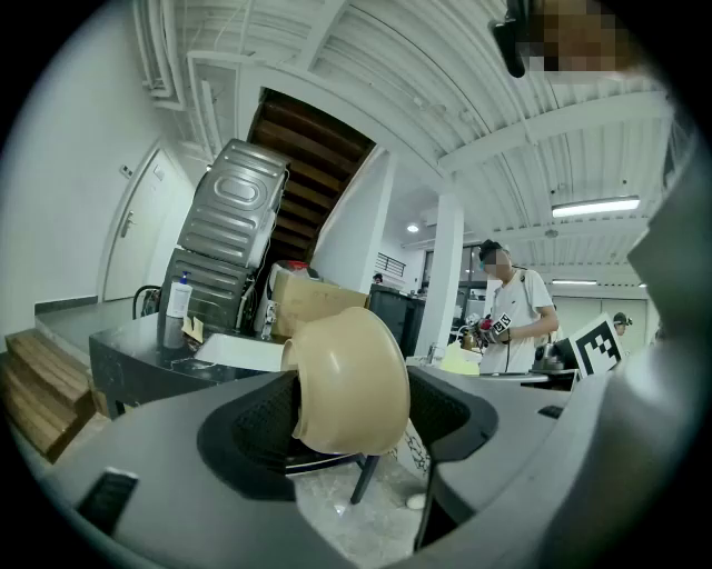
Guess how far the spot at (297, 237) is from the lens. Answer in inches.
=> Maybe 99.3 inches.
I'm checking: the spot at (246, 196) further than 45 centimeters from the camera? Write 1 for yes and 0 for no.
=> 1
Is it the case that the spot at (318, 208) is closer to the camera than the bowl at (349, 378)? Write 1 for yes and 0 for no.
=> 0
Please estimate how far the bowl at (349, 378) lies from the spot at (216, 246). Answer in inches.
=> Just about 45.9 inches.
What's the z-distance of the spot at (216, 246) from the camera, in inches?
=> 32.9 inches.
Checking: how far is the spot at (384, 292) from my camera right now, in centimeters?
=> Roughly 155.3 centimeters from the viewpoint.
